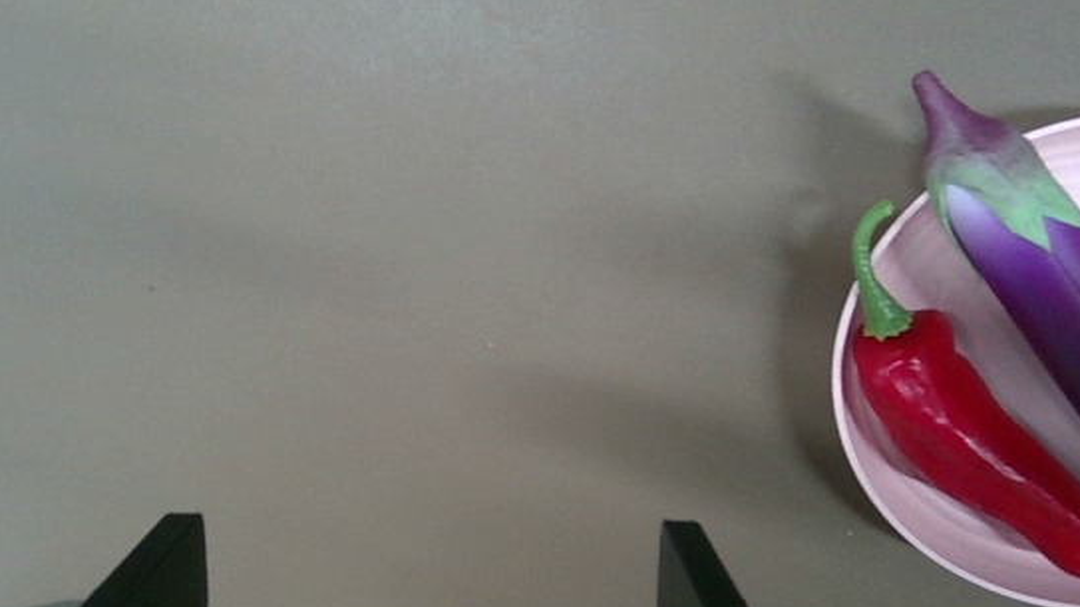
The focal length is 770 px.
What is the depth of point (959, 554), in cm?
32.1
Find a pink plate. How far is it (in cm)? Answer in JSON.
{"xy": [919, 263], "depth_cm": 31.5}
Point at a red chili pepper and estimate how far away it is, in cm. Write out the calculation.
Location: (941, 414)
Endpoints: (855, 270), (1066, 572)
Span in pixels = √((1066 − 855)² + (572 − 270)²) = 368 px
True span ≈ 15.0 cm
Distance from the camera = focal length × true span / span in pixels = 770 × 15.0 / 368 = 31.4 cm
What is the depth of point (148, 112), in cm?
38.9
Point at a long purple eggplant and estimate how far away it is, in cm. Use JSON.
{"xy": [1021, 229], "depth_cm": 25.6}
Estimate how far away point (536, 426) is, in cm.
37.5
